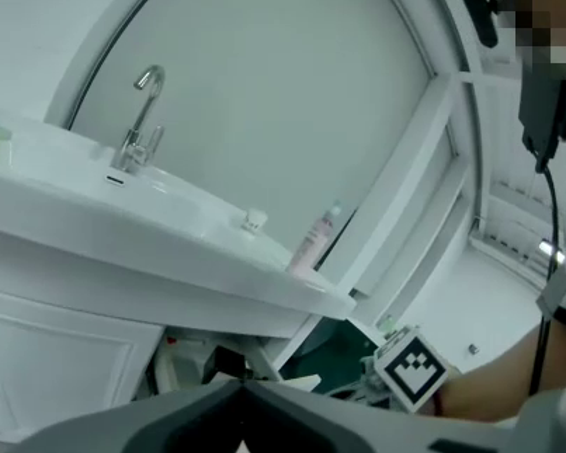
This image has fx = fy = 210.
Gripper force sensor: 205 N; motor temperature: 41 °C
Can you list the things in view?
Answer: In view are a sink, a chrome faucet, a mirror, a pink bottle, a small white item on the sink edge, white cabinets, a black-and-white marker, a cable and part of an arm.
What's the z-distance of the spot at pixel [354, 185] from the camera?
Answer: About 142.6 centimeters.
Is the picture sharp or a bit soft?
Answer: It is a bit soft, with fine details looking slightly blurred.
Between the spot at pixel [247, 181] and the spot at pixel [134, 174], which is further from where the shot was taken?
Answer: The spot at pixel [247, 181].
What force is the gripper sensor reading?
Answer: The gripper force sensor reads 205 N.
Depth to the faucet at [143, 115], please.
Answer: About 45.3 centimeters.
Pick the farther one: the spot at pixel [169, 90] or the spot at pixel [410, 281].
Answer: The spot at pixel [410, 281].
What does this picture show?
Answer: It shows a tilted, low view of a white bathroom-style sink with a chrome faucet, a mirror behind it and cabinets below, with part of a person's arm and a device carrying a black-and-white square marker at the right.
